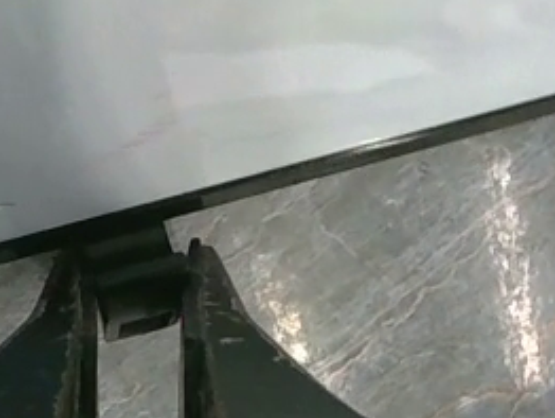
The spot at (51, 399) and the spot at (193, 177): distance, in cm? ~6.4 centimeters
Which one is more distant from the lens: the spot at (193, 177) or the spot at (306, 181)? the spot at (306, 181)
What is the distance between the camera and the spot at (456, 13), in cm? ~14.1 centimeters
